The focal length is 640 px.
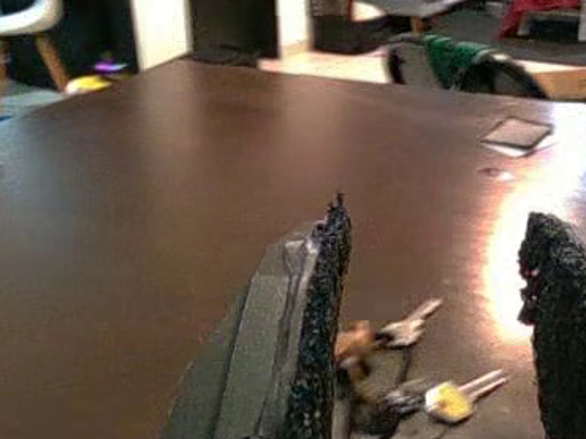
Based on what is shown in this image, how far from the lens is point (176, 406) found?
0.252 feet

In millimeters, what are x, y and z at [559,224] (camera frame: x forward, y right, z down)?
(102, 44, 1)

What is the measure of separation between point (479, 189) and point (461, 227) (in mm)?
79

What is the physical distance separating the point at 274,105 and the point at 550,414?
746 mm

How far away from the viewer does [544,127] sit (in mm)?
688

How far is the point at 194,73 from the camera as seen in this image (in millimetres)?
958

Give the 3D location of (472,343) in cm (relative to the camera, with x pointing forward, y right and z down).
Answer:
(34.5, 9.7, 6.6)

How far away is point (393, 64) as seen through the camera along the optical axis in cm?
114.5

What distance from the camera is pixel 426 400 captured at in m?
0.309

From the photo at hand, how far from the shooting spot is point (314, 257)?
0.093 meters

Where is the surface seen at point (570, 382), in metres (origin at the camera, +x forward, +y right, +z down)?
(0.085, 0.037, 0.022)

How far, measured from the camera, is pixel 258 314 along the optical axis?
84 millimetres

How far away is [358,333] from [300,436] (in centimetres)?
27.9

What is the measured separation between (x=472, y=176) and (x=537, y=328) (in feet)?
1.570

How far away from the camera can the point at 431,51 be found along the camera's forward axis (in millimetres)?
1026

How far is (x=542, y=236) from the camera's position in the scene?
104 millimetres
